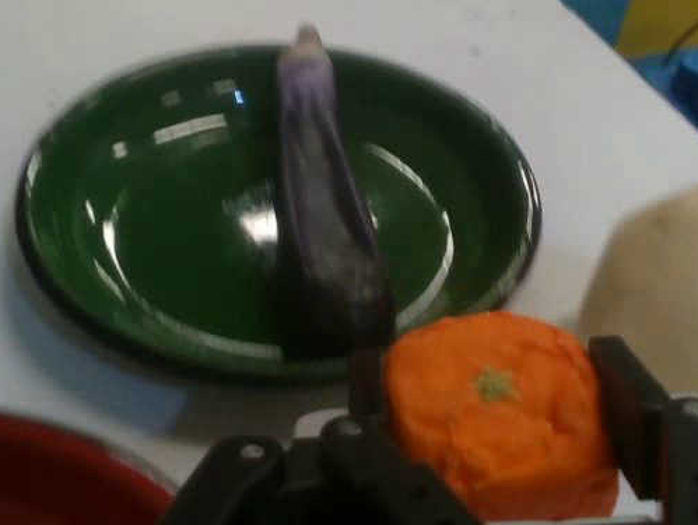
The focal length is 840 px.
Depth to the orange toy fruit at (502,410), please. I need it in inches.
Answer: 6.5in.
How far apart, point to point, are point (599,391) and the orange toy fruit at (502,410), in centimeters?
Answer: 2.1cm.
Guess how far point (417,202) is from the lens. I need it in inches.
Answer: 16.2in.
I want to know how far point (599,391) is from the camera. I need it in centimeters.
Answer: 17.2cm.
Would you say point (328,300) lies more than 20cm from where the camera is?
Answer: Yes.
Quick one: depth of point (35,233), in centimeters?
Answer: 34.1cm.
